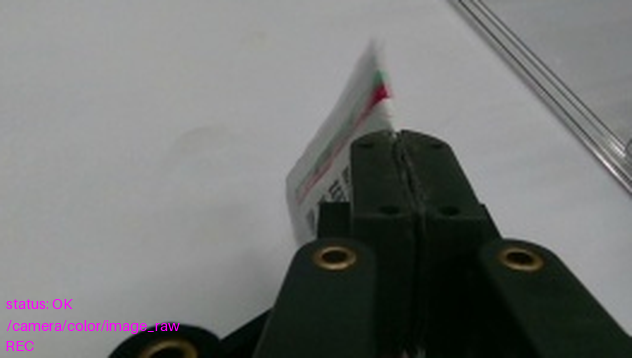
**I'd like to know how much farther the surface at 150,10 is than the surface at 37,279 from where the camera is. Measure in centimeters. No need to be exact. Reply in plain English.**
Estimated 9 centimeters.

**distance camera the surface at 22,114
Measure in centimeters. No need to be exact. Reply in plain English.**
21 centimeters.

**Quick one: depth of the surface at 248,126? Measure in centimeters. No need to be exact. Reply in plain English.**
It's 21 centimeters away.

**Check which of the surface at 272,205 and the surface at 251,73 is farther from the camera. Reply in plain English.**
I think the surface at 251,73.

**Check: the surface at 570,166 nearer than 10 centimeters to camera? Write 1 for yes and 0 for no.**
0

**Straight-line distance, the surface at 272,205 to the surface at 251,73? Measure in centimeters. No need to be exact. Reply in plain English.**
Estimated: 7 centimeters.

